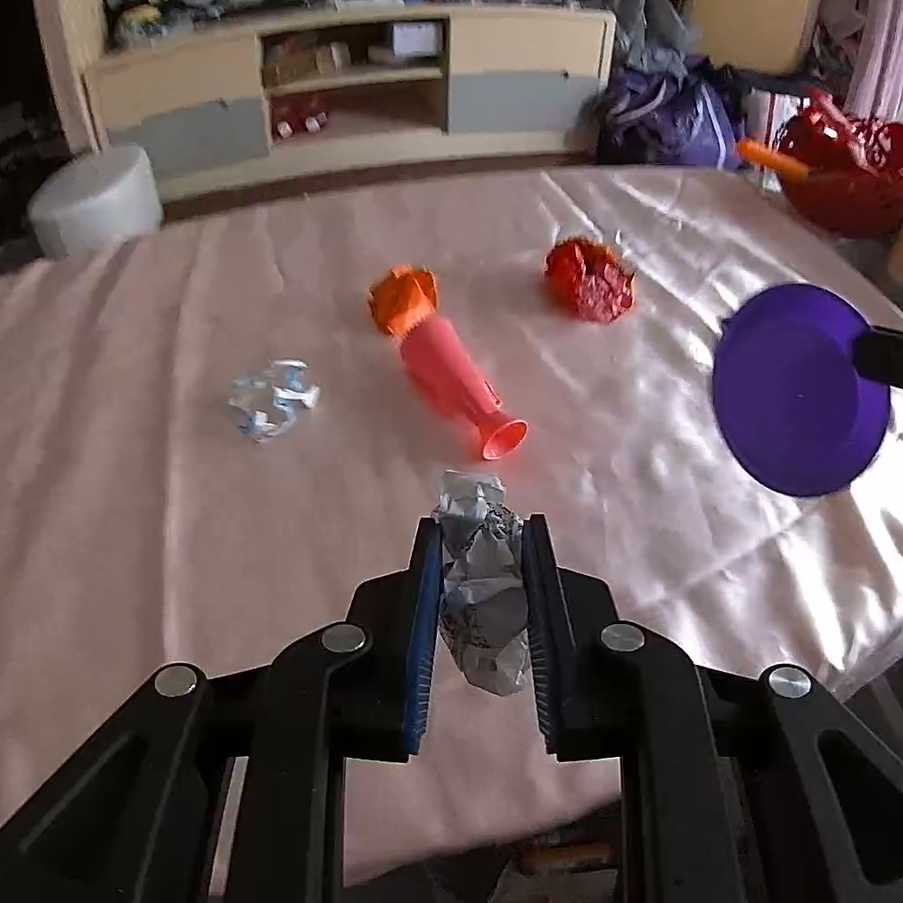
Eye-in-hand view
If someone said the red crumpled wrapper located at 589,282 is farther from the camera than the white stool located at 96,201, would they be wrong or right?
Answer:
wrong
If the white stool located at 96,201 is pushed straight away from the blue-white wrapper located at 275,396, which way does the white stool located at 96,201 slide in the image, left or right?
Answer:
left
To push the blue-white wrapper located at 275,396 off the farther of the photo's left and right edges, which side of it do I poke, left or right?
Answer:
left
With the camera turned upside down around its lens axis, which side of the red crumpled wrapper located at 589,282 would the orange wrapper located at 401,294 be on, left or right?
Answer:
right
Ranked by vertical place in the image, with rank 1 nearest the top edge, which of the blue-white wrapper located at 275,396 or the white stool located at 96,201 has the lower-numbered rank?
Answer:
the white stool
After turning the image a quarter turn clockwise, would the orange wrapper located at 401,294 sit below or above the red crumpled wrapper located at 589,282?
Answer:
above
